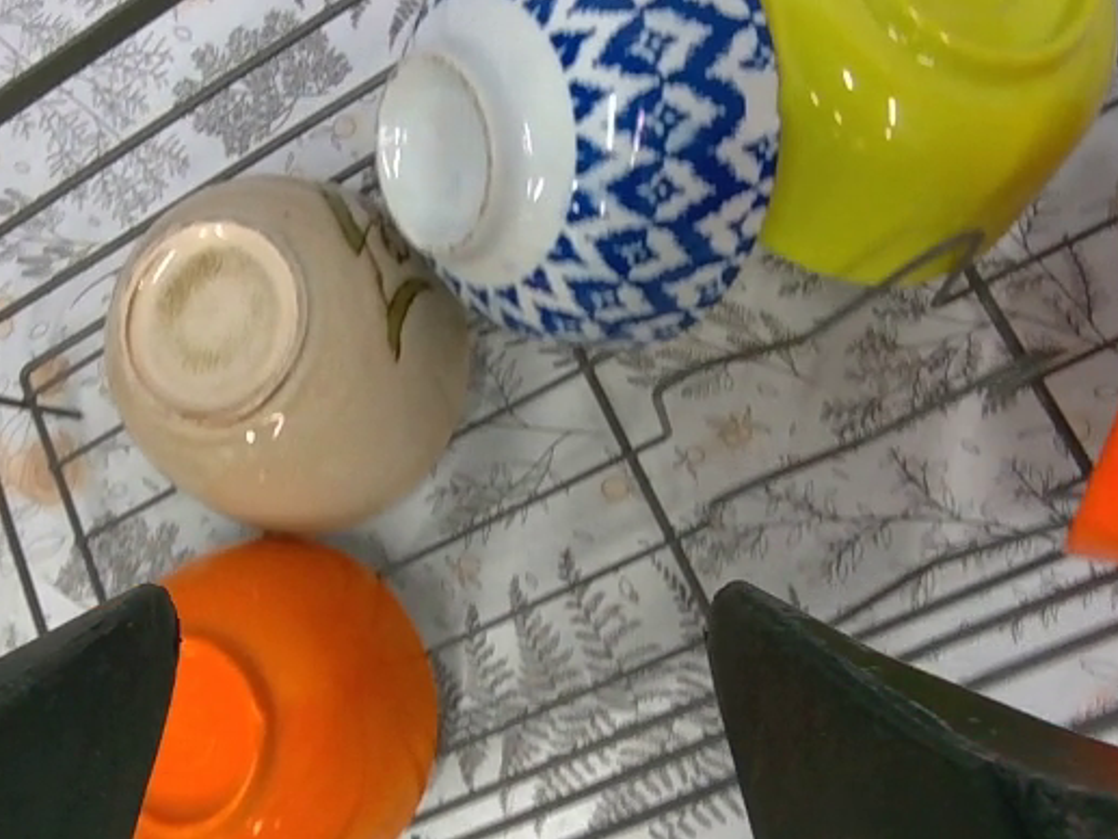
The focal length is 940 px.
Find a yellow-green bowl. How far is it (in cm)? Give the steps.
Location: (950, 57)
Edges: (781, 122), (1090, 122)
Span in the image = 1090 - 781 = 309 px
Real span ≈ 7.1 cm
Depth = focal length × real span / span in the image = 940 × 7.1 / 309 = 21.6 cm
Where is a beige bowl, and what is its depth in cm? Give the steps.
Location: (286, 329)
Edges: (154, 225), (414, 485)
Span in the image = √((414 - 154)² + (485 - 225)²) = 368 px
Real span ≈ 10.8 cm
Depth = focal length × real span / span in the image = 940 × 10.8 / 368 = 27.6 cm
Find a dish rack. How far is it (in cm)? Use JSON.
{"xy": [636, 777], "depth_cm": 29.9}
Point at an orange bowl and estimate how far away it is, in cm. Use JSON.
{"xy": [299, 729], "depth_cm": 25.5}
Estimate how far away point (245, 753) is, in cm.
25.2
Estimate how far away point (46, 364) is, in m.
0.381
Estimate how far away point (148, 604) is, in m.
0.136
